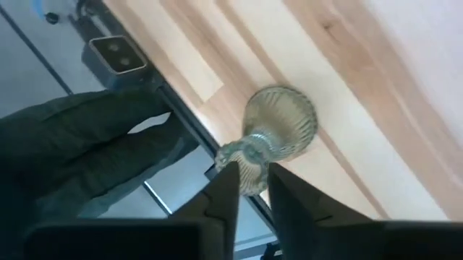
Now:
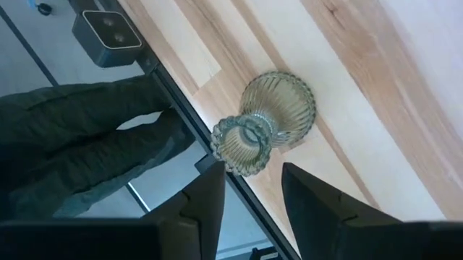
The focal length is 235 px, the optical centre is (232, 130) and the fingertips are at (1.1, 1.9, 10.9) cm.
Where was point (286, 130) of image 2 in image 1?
[288, 144]
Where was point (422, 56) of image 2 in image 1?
[417, 67]
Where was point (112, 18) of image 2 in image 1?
[117, 42]
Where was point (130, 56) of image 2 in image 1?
[136, 77]
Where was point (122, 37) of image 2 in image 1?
[128, 60]
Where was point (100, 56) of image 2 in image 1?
[109, 81]
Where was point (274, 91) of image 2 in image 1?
[275, 106]
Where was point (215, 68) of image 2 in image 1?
[218, 84]
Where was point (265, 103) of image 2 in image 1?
[267, 118]
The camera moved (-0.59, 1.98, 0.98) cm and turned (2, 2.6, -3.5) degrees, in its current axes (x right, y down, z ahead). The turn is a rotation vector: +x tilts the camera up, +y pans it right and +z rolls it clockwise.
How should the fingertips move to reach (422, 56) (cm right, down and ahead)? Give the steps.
Match in image 1: (417, 67)
Lens distortion: small
Corrected for the turn = (417, 67) rotated by (-2, -2.6, 3.5) degrees = (402, 88)
Disparity in y = 88 − 56 = 32 px
Pixels from centre = 88 − 130 = -42 px
Depth = (focal length × move down − pixels from centre × move ahead) ÷ disparity = (235 × 1.98 − (-42) × 0.98) ÷ 32 = (465.3 − (-41.16)) ÷ 32 = 506.46 ÷ 32 = 15.8 cm
Right of the camera ≈ 13.0 cm
Down from the camera ≈ -5.1 cm
From the fingertips = (right, down, depth) − fingertips = (13.0, -5.1, 15.8) − (1.1, 1.9, 10.9) = (11.9, -7.0, 4.9) cm
Is that point where the fingertips would close? no
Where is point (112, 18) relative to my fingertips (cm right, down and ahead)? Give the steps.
Match in image 1: (117, 42)
Lens distortion: small
Corrected for the turn = (117, 42) rotated by (-2, -2.6, 3.5) degrees = (111, 42)
Disparity in y = 42 − 18 = 24 px
Pixels from centre = 42 − 130 = -88 px
Depth = (focal length × move down − pixels from centre × move ahead) ÷ disparity = (235 × 1.98 − (-88) × 0.98) ÷ 24 = (465.3 − (-86.24)) ÷ 24 = 551.54 ÷ 24 = 23.0 cm
Right of the camera ≈ -11.9 cm
Down from the camera ≈ -11.2 cm
From the fingertips = (right, down, depth) − fingertips = (-11.9, -11.2, 23.0) − (1.1, 1.9, 10.9) = (-13.0, -13.1, 12.1) cm
Is that point where the fingertips would close? no
